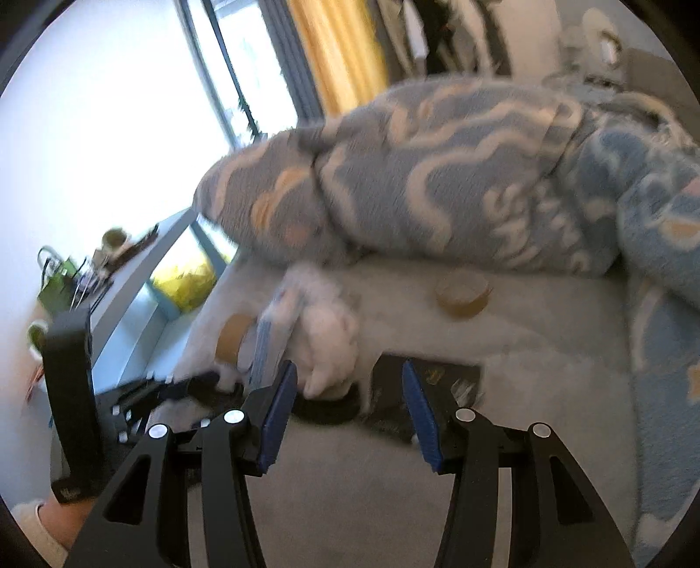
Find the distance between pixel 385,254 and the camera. approximately 295 millimeters
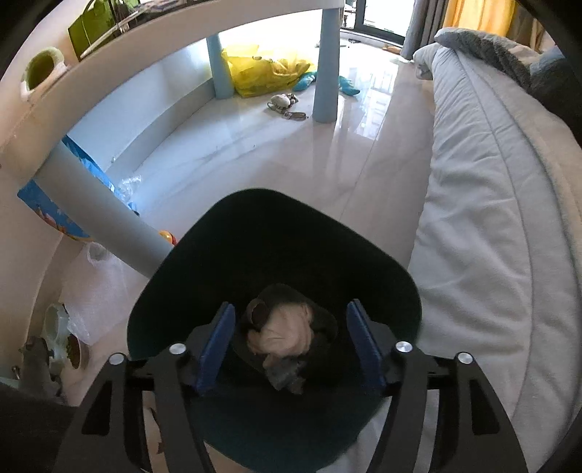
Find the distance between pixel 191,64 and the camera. approximately 581 millimeters
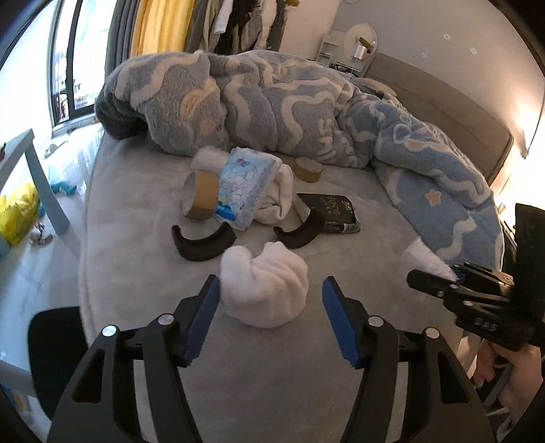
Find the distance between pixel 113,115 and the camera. approximately 195 millimeters
